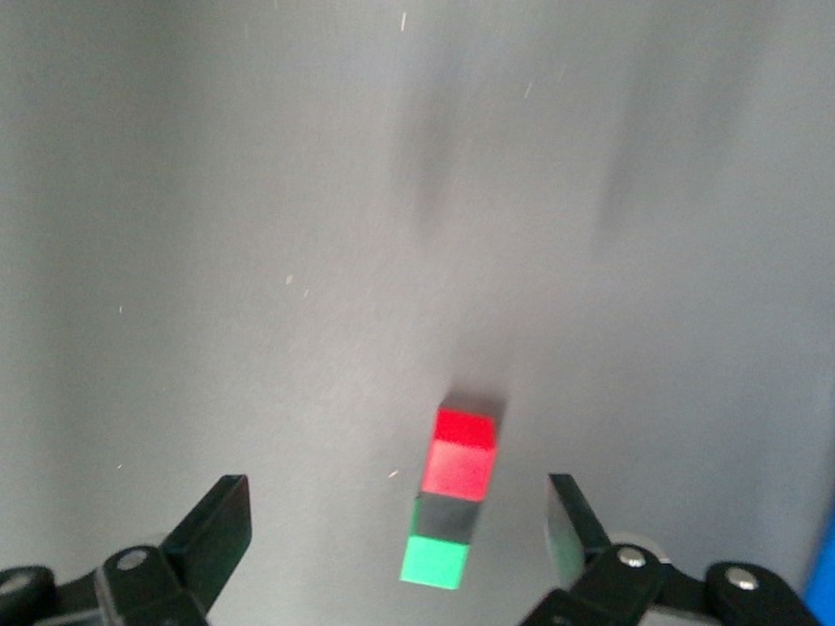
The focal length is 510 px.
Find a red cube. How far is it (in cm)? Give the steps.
Location: (462, 449)
Edges: (452, 496), (471, 413)
Span in the image = sqrt((471 - 452)^2 + (496 - 413)^2) = 85 px
Physical span: about 5.0 cm
Depth = focal length * physical span / span in the image = 510 * 5.0 / 85 = 30.0 cm
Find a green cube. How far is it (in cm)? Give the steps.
Location: (433, 561)
Edges: (405, 556), (464, 568)
Span in the image = sqrt((464 - 405)^2 + (568 - 556)^2) = 60 px
Physical span: about 3.9 cm
Depth = focal length * physical span / span in the image = 510 * 3.9 / 60 = 33.1 cm
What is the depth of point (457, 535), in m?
0.325
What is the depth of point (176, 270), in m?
0.293
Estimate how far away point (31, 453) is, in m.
0.339
